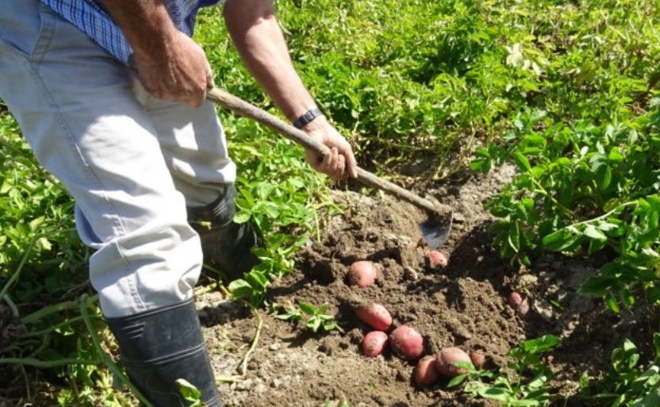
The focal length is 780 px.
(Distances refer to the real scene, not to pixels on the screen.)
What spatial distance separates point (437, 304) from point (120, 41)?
140cm

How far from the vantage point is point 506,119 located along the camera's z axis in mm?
3748

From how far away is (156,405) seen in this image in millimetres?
2287

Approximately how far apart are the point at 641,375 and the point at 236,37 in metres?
1.77

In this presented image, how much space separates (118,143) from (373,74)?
1970mm

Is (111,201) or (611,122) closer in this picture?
(111,201)

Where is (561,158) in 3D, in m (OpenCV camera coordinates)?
(0.80, -0.16, 2.70)

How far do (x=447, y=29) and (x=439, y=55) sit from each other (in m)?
0.14

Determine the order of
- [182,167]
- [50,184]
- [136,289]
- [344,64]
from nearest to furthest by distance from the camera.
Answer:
[136,289] → [182,167] → [50,184] → [344,64]

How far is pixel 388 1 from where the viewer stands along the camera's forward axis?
5215 mm

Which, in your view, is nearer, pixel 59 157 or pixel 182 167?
pixel 59 157

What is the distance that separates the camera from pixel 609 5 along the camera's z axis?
4.66 m

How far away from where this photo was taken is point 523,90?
3.79 metres

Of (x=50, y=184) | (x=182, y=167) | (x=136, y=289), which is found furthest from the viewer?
(x=50, y=184)

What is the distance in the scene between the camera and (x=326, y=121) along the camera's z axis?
2.90 m

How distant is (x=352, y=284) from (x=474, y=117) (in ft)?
3.51

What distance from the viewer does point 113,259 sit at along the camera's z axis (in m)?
2.15

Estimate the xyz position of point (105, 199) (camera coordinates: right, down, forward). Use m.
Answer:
(-0.62, -0.01, 2.18)

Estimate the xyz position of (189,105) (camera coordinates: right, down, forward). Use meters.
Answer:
(-0.44, -0.31, 2.46)

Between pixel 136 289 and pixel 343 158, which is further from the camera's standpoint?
pixel 343 158

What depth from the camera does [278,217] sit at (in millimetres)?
3039

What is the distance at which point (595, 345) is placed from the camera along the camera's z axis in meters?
2.57

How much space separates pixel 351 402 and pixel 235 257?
847mm
